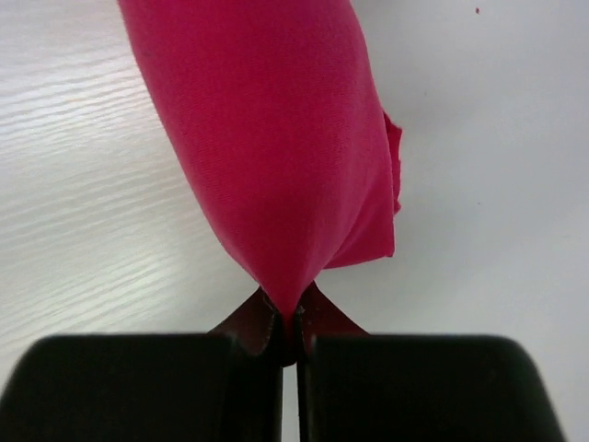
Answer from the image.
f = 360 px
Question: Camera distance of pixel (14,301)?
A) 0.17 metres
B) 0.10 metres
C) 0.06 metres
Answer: A

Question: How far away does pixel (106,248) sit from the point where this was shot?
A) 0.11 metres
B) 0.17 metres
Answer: B

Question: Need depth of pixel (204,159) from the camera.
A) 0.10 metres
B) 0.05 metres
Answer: A

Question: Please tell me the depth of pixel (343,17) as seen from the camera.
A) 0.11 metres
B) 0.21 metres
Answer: A

